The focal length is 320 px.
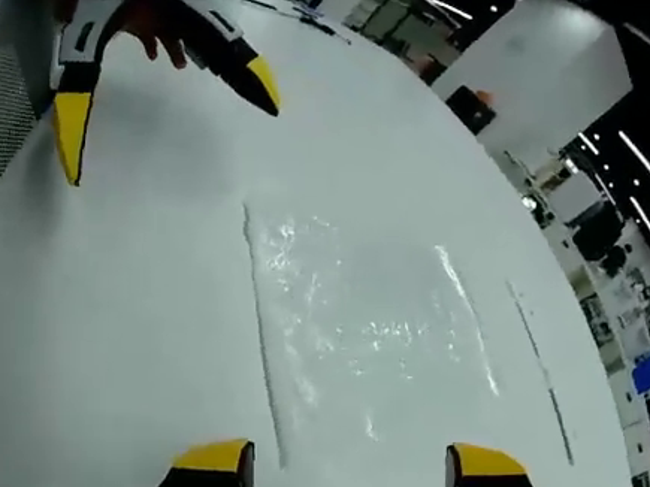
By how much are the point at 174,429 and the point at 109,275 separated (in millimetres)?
86

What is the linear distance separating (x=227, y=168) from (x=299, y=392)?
17.5cm

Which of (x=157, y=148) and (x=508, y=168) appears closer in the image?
(x=157, y=148)

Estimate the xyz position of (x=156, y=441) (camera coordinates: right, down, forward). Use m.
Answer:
(-0.078, 0.084, 0.105)

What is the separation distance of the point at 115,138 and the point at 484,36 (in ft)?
10.811

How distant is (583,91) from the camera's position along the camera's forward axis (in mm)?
1939

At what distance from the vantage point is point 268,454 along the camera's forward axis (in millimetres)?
128

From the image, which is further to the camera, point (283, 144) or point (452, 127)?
point (452, 127)

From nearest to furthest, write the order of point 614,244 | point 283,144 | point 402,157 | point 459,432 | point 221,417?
1. point 221,417
2. point 459,432
3. point 283,144
4. point 402,157
5. point 614,244

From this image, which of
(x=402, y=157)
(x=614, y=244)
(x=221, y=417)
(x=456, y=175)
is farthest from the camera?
(x=614, y=244)

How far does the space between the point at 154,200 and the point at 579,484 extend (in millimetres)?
617

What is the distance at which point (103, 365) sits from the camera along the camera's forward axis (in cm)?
11.2

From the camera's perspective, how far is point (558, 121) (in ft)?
7.027

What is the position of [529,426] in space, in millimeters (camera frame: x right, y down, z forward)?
(228, 198, 252)

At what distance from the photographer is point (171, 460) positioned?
10.3 centimetres

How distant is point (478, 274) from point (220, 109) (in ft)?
1.186

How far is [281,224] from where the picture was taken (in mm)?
232

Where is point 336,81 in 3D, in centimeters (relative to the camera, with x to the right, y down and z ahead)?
(1.7, -31.0, 54.3)

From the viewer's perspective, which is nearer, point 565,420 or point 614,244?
point 565,420

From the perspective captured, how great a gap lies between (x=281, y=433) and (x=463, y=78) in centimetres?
315.3

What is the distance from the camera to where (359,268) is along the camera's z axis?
0.249 meters

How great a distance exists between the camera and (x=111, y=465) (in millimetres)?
86

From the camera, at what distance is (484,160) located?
0.951 meters
